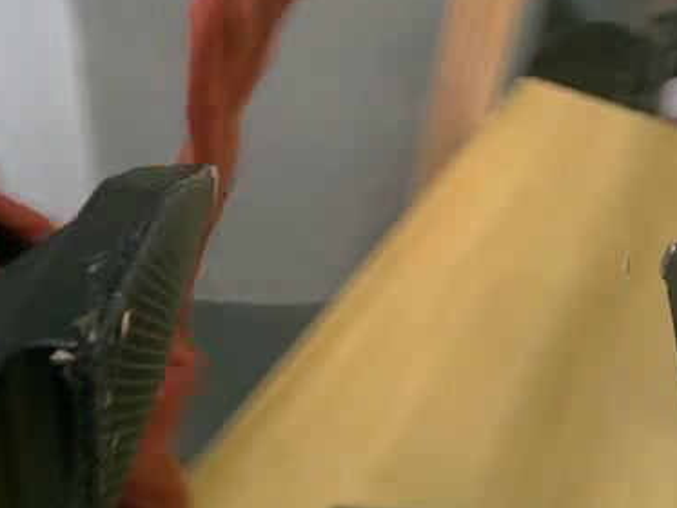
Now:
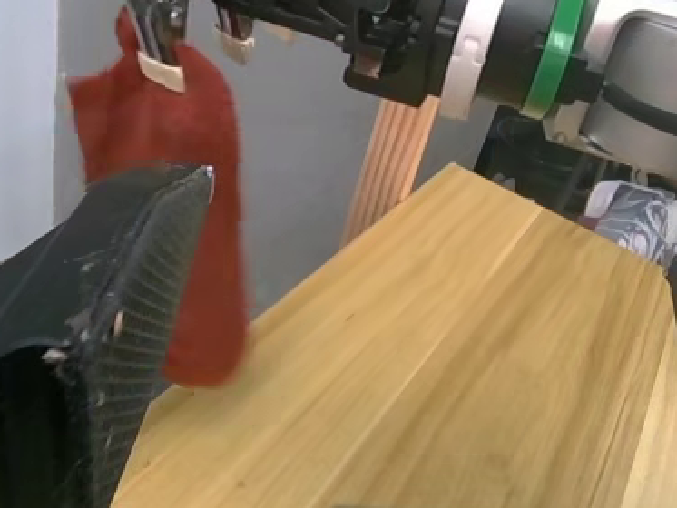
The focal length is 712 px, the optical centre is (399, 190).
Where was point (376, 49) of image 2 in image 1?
moved
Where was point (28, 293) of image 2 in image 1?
on the gripper
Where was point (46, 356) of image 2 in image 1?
on the gripper
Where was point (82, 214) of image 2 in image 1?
on the gripper
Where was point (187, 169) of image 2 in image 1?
on the gripper
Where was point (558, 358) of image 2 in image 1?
out of view
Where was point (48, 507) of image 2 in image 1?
on the gripper
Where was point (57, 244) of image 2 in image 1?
on the gripper
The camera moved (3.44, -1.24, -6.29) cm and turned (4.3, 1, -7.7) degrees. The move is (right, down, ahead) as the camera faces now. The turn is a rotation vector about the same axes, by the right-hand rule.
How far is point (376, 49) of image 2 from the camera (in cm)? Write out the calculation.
Match in image 1: it moved, so can't triangulate
Estimated depth ≈ 22.0 cm
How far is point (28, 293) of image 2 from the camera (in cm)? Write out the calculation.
Match in image 1: it moves with the camera, so can't triangulate
Estimated depth ≈ 6.5 cm
